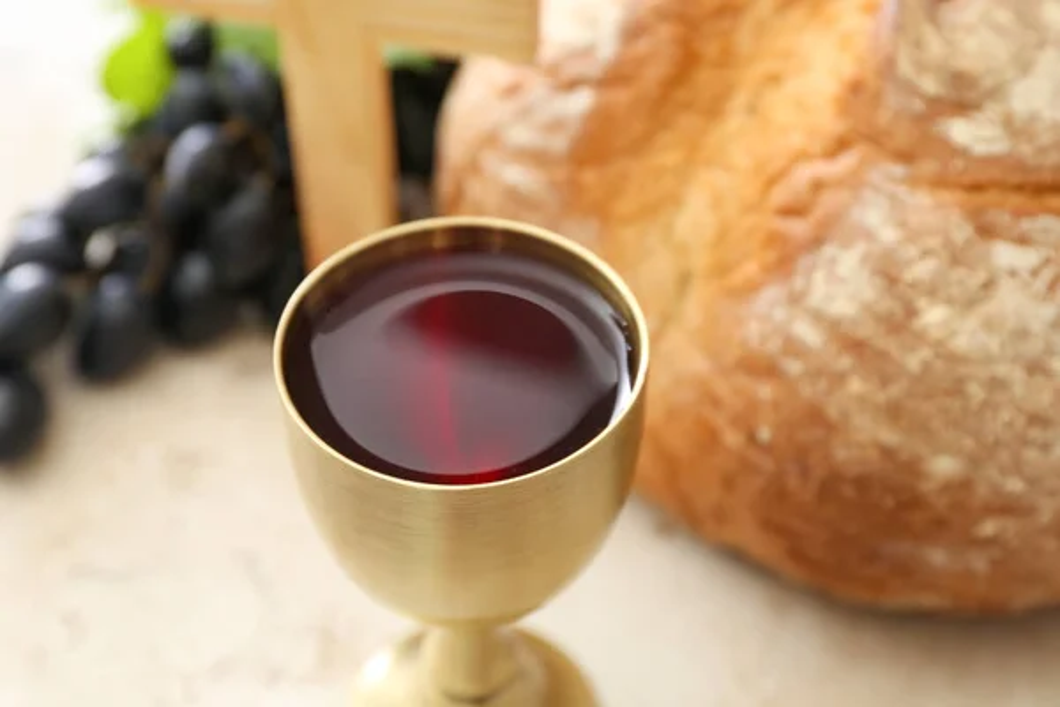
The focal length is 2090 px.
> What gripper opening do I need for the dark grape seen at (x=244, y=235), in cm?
1.5 centimeters.
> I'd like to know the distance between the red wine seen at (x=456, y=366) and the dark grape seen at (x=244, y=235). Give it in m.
0.098 meters.
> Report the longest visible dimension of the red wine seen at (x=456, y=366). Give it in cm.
5.5 centimeters.
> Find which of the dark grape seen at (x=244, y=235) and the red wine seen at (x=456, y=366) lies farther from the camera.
The dark grape.
